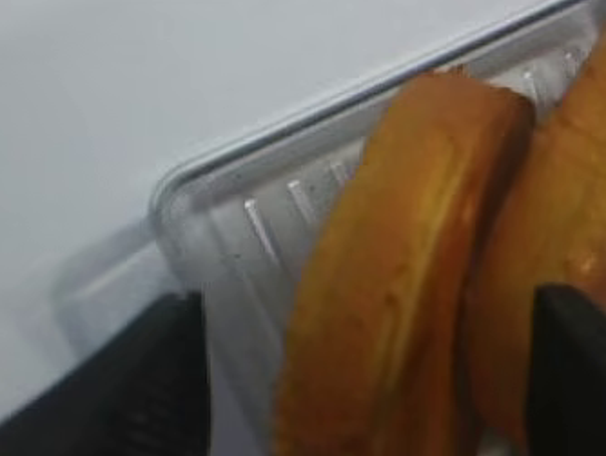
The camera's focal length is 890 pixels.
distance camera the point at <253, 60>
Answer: 8.3 in
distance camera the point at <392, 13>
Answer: 8.4 in
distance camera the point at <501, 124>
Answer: 5.9 in
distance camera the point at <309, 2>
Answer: 8.3 in
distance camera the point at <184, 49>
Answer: 8.3 in
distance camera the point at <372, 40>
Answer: 8.4 in
